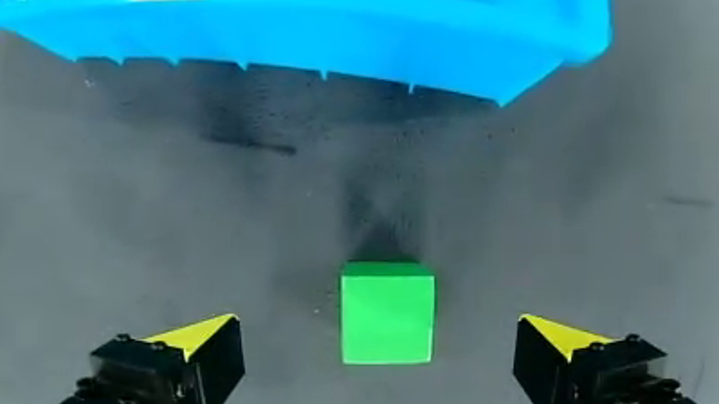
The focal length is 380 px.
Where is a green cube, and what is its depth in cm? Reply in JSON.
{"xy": [386, 298], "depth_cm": 11.2}
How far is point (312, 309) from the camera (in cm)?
13.7
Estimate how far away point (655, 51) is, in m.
0.15
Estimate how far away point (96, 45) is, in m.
0.12
